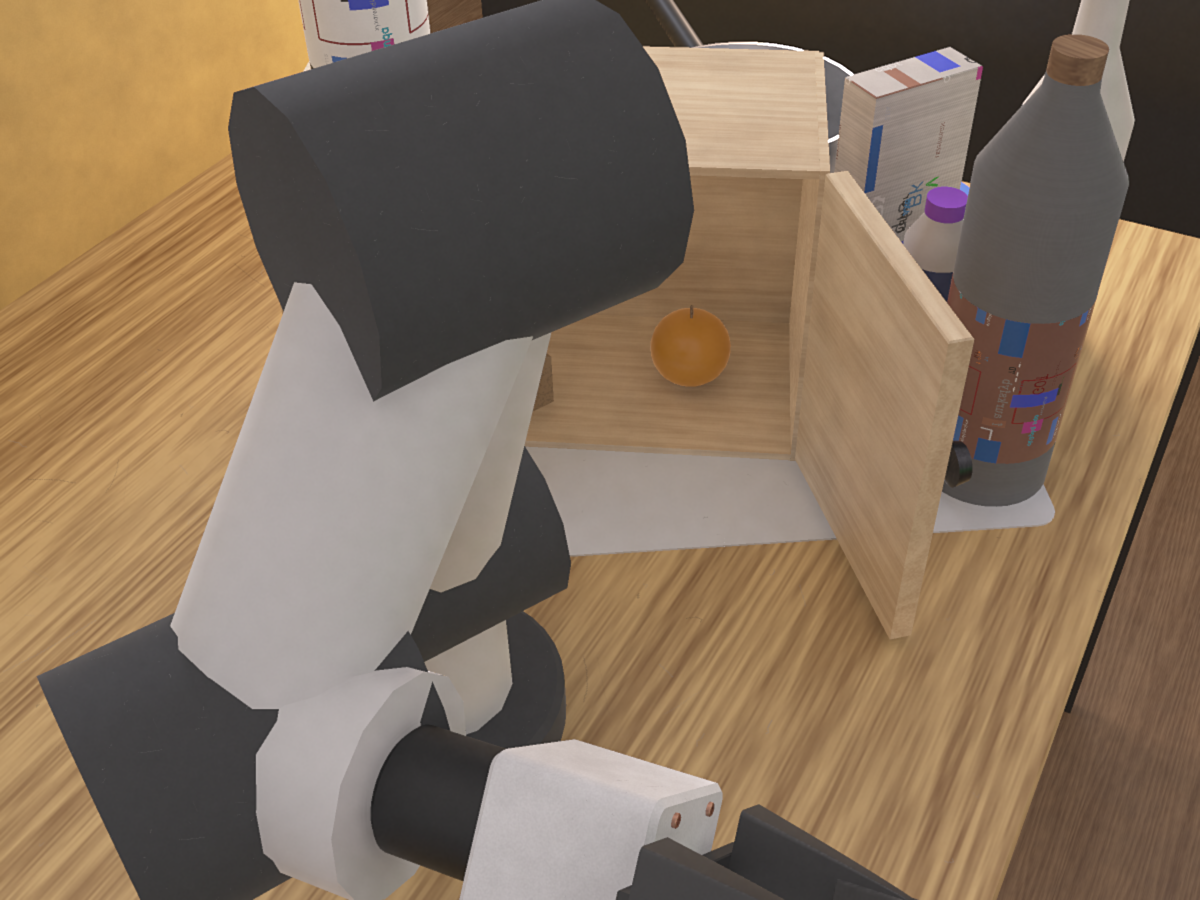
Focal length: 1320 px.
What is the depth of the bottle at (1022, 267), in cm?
76.8
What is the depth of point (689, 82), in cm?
86.7
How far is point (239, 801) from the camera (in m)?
0.45
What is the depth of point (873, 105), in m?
0.97
